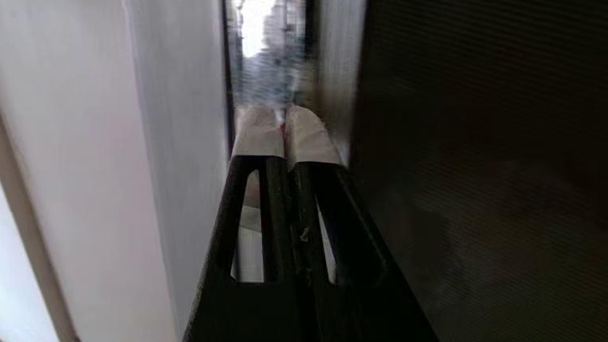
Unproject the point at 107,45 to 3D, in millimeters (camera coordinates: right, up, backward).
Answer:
(-197, 126, -497)

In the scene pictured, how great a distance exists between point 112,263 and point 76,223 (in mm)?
84

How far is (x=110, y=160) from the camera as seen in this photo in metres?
0.608

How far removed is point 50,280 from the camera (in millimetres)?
978

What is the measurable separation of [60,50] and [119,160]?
0.143 meters

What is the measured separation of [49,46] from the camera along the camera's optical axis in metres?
0.552

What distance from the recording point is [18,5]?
54.1cm

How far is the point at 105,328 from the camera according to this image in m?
0.948

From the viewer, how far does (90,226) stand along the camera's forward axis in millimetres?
745

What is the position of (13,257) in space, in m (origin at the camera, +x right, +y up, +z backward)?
(-0.576, -0.173, -0.976)

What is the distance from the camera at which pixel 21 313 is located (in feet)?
3.832

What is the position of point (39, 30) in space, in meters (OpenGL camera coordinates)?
(-0.297, 0.158, -0.545)

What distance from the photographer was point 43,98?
0.621m

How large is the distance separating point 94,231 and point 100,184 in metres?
0.126

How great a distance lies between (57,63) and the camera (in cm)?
56.2

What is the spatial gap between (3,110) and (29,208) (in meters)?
0.211
